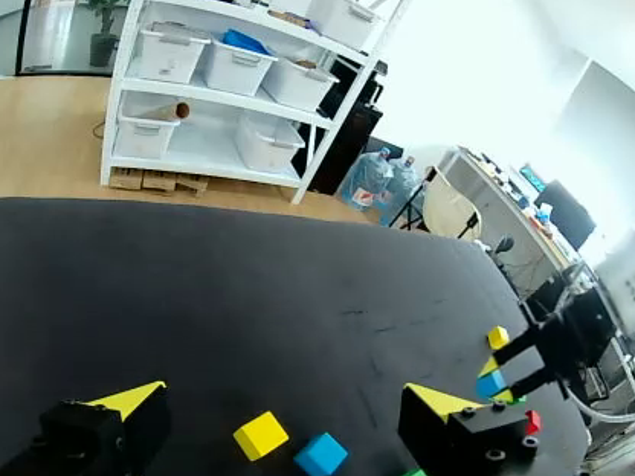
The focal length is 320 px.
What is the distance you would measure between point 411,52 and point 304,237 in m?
2.089

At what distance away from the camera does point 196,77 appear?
128.8 centimetres

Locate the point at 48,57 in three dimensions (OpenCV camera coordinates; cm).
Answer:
(-232.7, -175.7, 177.9)

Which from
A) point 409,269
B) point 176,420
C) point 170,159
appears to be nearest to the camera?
point 176,420

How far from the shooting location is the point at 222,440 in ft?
0.727

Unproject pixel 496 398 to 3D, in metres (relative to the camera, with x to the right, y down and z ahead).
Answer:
(0.241, 0.199, 0.333)

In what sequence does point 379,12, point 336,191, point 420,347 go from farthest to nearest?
point 336,191 > point 379,12 > point 420,347

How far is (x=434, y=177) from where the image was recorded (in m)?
1.739

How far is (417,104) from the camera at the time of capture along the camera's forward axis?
226.5 centimetres

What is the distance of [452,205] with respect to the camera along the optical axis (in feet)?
5.363

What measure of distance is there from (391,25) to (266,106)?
756mm

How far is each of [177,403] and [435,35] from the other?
2.539m

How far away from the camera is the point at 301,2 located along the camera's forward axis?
4.828ft

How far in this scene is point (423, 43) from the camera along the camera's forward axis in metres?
1.916

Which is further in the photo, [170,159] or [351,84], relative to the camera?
[351,84]

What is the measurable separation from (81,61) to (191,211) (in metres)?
3.015

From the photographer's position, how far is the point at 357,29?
4.126 ft

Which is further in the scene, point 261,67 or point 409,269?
point 261,67

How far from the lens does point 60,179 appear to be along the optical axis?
47.38 inches

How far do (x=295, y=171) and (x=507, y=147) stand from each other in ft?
7.805

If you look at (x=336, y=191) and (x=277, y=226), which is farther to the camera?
(x=336, y=191)

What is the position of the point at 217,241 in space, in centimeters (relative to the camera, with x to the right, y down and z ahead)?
(-12.6, 0.4, 39.3)

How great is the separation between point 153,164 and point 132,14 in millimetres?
741
